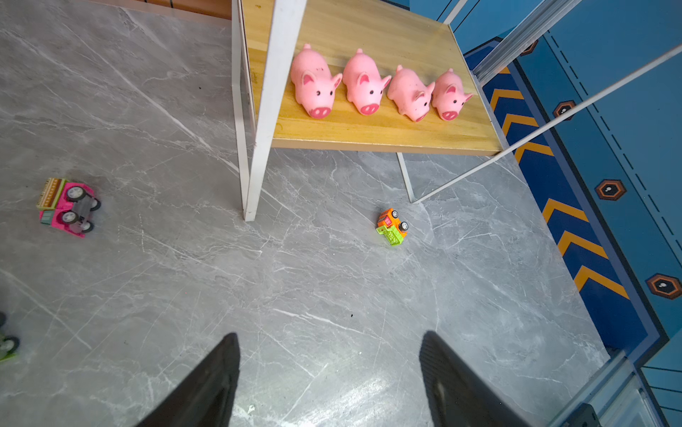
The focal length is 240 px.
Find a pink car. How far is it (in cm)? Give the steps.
Pixel: (68, 206)
Endpoints: (60, 229), (77, 183)
Size in pixels = sqrt((77 - 60)^2 + (229 - 183)^2) = 49 px
Actual size ≈ 4.3 cm
Depth = focal length * actual size / size in pixels = 240 * 4.3 / 49 = 21.1 cm
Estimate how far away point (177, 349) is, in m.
0.240
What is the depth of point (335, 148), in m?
0.203
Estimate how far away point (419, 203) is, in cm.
43.7
